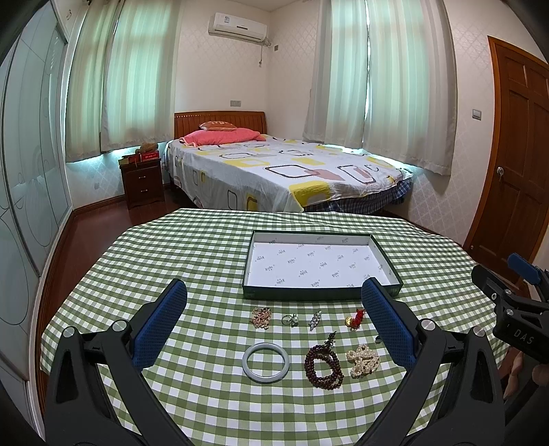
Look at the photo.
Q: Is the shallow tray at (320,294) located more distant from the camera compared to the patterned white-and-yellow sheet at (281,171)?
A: No
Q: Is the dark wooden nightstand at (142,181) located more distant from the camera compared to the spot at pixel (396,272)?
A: Yes
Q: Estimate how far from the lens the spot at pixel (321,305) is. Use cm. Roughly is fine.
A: 37 centimeters
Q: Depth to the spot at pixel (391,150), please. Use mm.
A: 1612 millimeters
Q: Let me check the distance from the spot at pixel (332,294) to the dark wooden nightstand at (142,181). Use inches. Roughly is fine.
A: 86 inches
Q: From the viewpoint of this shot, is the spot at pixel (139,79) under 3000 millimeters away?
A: Yes
